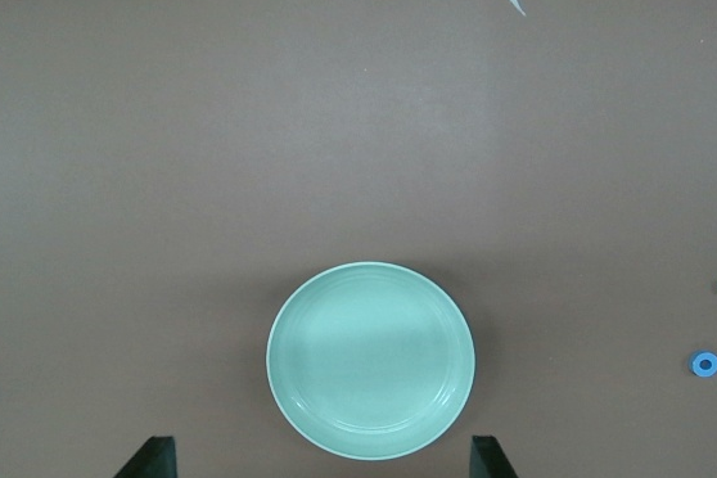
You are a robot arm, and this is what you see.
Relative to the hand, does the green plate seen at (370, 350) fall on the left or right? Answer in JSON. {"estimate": "right"}
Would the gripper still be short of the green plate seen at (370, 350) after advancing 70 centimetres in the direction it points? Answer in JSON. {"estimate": false}
